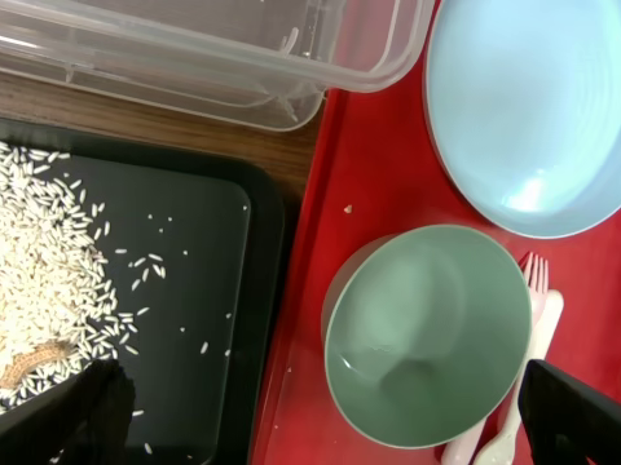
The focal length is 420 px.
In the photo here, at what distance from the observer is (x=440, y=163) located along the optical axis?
243 mm

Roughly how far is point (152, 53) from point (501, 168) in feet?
0.675

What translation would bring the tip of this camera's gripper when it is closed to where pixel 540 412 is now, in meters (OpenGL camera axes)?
(0.045, -0.004, 0.010)

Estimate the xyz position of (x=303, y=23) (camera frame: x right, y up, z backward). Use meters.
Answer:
(-0.003, 0.105, -0.211)

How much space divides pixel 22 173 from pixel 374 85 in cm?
16.3

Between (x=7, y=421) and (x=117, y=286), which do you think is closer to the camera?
(x=7, y=421)

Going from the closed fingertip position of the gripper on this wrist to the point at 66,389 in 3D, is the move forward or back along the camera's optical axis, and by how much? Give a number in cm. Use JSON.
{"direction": "back", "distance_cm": 1.8}

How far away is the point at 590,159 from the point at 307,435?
0.847 ft

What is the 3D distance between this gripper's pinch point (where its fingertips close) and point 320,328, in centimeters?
14.9

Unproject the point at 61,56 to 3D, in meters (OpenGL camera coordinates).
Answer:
(-0.109, 0.077, -0.187)

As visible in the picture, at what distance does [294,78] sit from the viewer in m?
0.123

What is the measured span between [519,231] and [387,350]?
11.1cm

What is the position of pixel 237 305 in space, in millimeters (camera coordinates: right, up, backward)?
(-39, -39, -227)

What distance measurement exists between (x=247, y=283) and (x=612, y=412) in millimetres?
177

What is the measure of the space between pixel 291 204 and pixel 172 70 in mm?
87

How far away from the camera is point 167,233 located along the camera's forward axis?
0.698ft

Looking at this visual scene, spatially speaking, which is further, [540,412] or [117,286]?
[117,286]

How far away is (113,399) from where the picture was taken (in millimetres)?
90

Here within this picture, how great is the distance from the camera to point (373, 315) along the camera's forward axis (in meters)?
0.249

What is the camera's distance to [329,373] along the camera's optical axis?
0.739ft

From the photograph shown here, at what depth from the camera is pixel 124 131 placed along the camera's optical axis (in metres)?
0.203

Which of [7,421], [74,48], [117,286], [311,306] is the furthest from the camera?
[311,306]

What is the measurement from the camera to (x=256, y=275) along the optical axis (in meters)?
0.213

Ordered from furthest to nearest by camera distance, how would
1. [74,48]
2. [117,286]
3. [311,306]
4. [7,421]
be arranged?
[311,306]
[117,286]
[74,48]
[7,421]

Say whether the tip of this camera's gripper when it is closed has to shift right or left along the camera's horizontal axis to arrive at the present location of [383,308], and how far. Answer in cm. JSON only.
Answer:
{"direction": "right", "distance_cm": 4.1}

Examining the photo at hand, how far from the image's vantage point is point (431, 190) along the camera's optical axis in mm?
248

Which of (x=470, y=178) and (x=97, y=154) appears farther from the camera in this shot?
(x=470, y=178)
